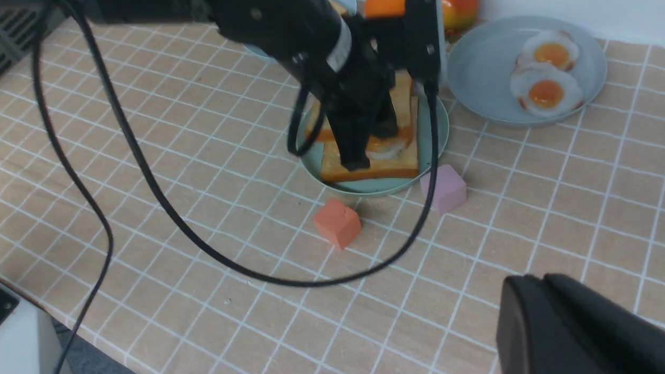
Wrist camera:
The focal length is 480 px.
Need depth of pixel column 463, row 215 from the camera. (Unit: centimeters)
About 51.8 cm

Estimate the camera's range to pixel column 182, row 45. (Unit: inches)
About 31.7 in

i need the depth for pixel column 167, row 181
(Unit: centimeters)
About 64.0 cm

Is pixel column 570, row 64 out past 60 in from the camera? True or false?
False

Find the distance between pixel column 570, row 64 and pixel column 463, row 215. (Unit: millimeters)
About 249 mm

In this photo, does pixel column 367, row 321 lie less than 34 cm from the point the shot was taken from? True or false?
False

